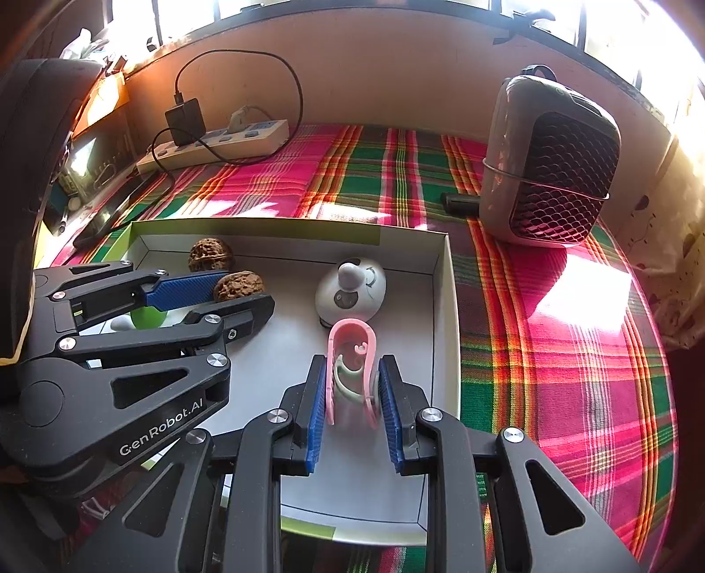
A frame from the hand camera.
(1) Tell me the distance from the viewpoint to the spot at pixel <362, 271>. (Unit: mm) A rough figure will do.
Solution: approx. 137 millimetres
(2) Tell me which of the spot at pixel <298, 105> and the spot at pixel <435, 161> is more distant from the lens.
Solution: the spot at pixel <298, 105>
(3) what is distance of the spot at pixel <209, 213> to the camera
(Unit: mm) A rough figure will do.
Solution: approx. 217 millimetres
(4) Estimate the camera's range to the spot at pixel <474, 312>. (Unit: mm) A rough figure will do.
Solution: approx. 152 millimetres
(5) What is the distance between the camera and the spot at pixel <397, 437> (mm)? A rough figure will do.
Solution: approx. 69 millimetres
